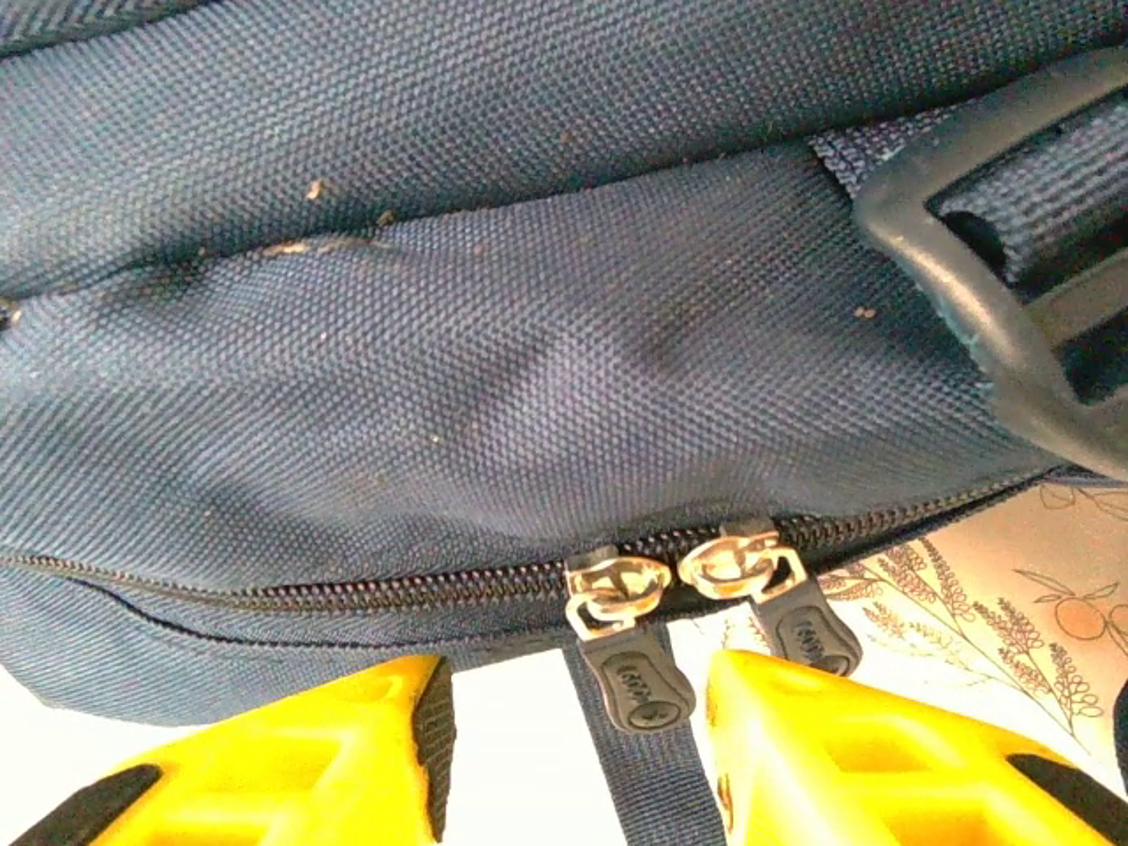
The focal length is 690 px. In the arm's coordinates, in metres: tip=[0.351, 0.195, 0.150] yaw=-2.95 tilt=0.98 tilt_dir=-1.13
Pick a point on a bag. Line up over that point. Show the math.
Bag: at (409, 307)
Spot straight below the gripper: (633, 704)
Gap right in the image ~ -0.009 m
Gap up in the image ~ 0.039 m
Image right, in the arm's axes = (cos(yaw), sin(yaw)) = (cos(-2.95), sin(-2.95)) = (-0.982, -0.190)
Image up, in the arm's axes = (-sin(yaw), cos(yaw)) = (0.190, -0.982)
Move = gap right * image right + gap up * image up = -0.009 * (-0.982, -0.190) + 0.039 * (0.190, -0.982) = (0.016, -0.037) m
New position = tip + move = (0.351, 0.195) + (0.016, -0.037) = (0.367, 0.158) m
Length of the move = sqrt(0.016**2 + (-0.037)**2) = 0.040 m
Already lined up (within 0.02 m)? 0.040 >= 0.02, so no
